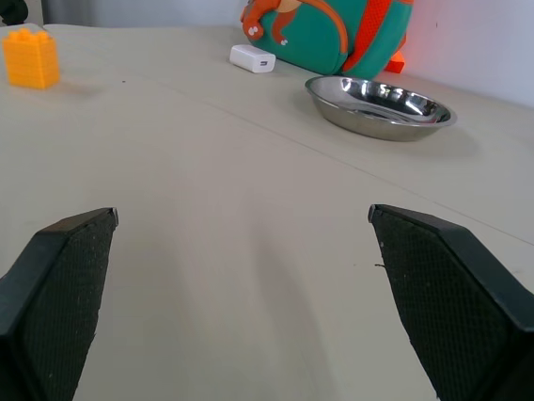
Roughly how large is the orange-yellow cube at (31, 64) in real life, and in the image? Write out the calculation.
Actual size ≈ 5.3 cm
Edge pixels: (26, 27), (35, 88)
Apparent size = √((35 − 26)² + (88 − 27)²) = 62 px
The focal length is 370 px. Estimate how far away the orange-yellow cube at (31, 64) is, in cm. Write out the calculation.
Depth = focal length × actual size ÷ apparent size = 370 × 5.3 ÷ 62 = 31.6 cm
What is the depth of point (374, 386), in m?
0.126
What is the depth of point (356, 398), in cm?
12.2
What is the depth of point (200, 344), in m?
0.133
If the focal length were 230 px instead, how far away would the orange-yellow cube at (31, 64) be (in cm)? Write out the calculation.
Depth = focal length × actual size ÷ apparent size = 230 × 5.3 ÷ 62 = 19.7 cm
